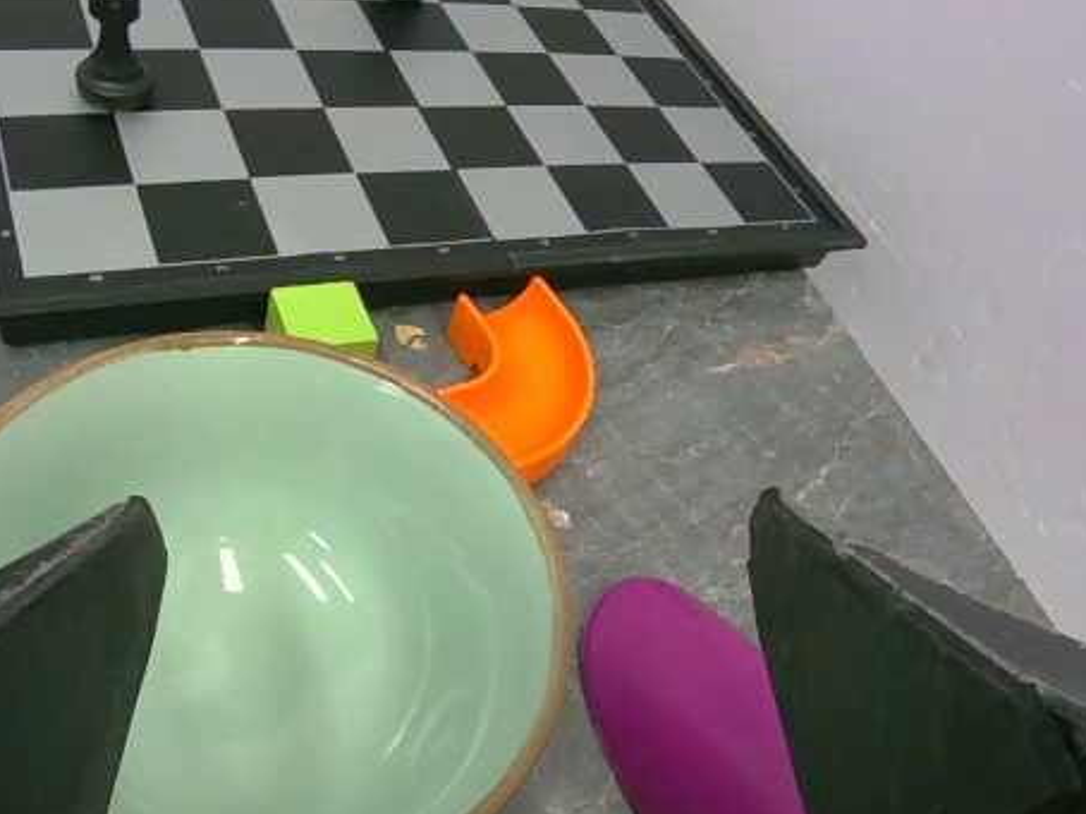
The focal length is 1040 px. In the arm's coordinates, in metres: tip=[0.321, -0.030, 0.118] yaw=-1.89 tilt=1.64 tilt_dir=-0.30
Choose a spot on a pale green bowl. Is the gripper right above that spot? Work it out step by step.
Pale green bowl: pixel (352, 695)
Going straight down, the gripper lands at: (373, 720)
Gap right in the image ~ -0.003 m
Gap up in the image ~ 0.007 m
Image right, in the arm's axes = (cos(yaw), sin(yaw)) = (cos(-1.89), sin(-1.89)) = (-0.314, -0.949)
Image up, in the arm's axes = (-sin(yaw), cos(yaw)) = (0.949, -0.314)
Move = gap right * image right + gap up * image up = -0.003 * (-0.314, -0.949) + 0.007 * (0.949, -0.314) = (0.008, 0.001) m
Goal = tip + move = (0.321, -0.030) + (0.008, 0.001) = (0.329, -0.029) m
Distance to move = sqrt(0.008**2 + 0.001**2) = 0.008 m
Lined up (within 0.02 m)? 0.008 < 0.02, so yes
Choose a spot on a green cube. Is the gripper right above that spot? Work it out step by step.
Green cube: pixel (316, 312)
Going straight down, the gripper lands at: (373, 720)
Gap right in the image ~ -0.020 m
Gap up in the image ~ 0.128 m
Image right, in the arm's axes = (cos(yaw), sin(yaw)) = (cos(-1.89), sin(-1.89)) = (-0.314, -0.949)
Image up, in the arm's axes = (-sin(yaw), cos(yaw)) = (0.949, -0.314)
Move = gap right * image right + gap up * image up = -0.020 * (-0.314, -0.949) + 0.128 * (0.949, -0.314) = (0.128, -0.021) m
Goal = tip + move = (0.321, -0.030) + (0.128, -0.021) = (0.449, -0.051) m
Distance to move = sqrt(0.128**2 + (-0.021)**2) = 0.130 m
Lined up (within 0.02 m)? 0.130 >= 0.02, so no
